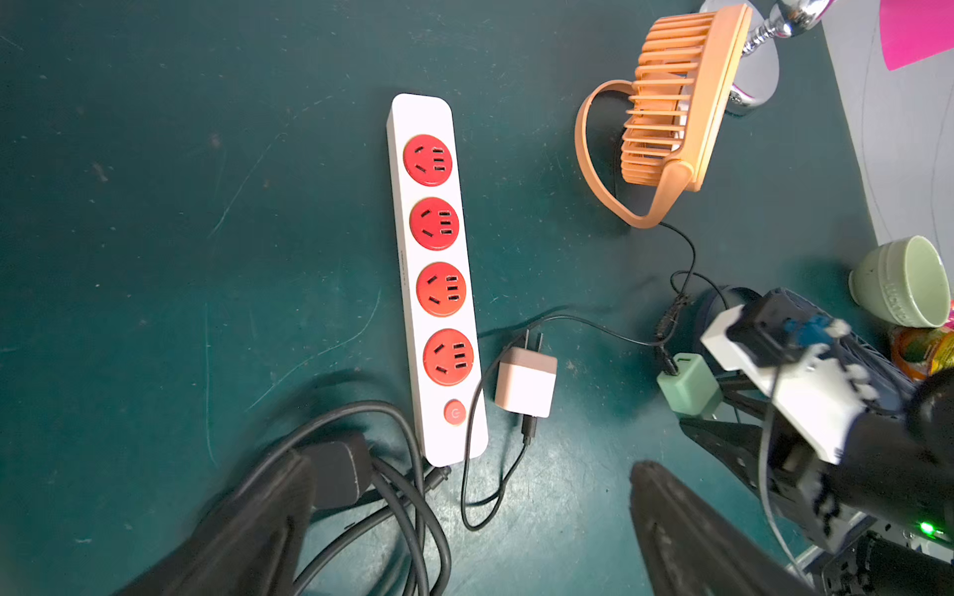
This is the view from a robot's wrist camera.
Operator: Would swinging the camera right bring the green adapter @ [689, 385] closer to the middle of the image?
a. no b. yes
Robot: b. yes
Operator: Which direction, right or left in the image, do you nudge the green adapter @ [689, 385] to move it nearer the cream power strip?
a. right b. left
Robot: b. left
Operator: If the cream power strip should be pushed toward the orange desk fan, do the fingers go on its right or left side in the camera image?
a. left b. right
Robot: a. left
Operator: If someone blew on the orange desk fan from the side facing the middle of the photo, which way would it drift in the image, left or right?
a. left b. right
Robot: b. right
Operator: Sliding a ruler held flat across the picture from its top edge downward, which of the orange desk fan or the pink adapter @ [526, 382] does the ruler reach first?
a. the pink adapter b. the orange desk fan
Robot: b. the orange desk fan
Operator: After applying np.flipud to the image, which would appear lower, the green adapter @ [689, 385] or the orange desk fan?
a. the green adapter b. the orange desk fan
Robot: b. the orange desk fan
